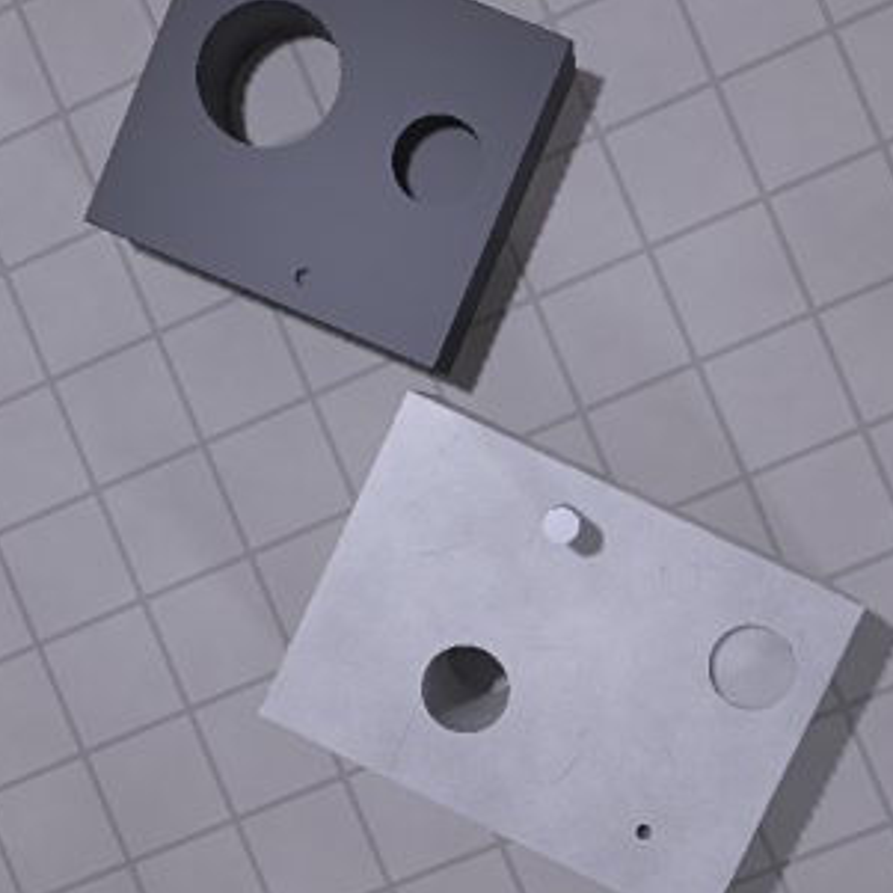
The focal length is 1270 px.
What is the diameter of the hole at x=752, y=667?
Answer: 2.4 cm.
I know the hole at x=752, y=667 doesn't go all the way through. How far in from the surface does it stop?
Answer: 0.6 cm.
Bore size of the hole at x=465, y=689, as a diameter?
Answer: 2.5 cm.
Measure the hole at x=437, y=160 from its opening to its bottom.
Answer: 1.4 cm.
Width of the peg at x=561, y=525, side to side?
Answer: 0.9 cm.
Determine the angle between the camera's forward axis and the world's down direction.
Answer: 8°.
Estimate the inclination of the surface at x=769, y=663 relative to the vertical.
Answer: 90°.
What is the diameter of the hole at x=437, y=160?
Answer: 2.8 cm.
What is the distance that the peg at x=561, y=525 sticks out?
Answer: 2.2 cm.
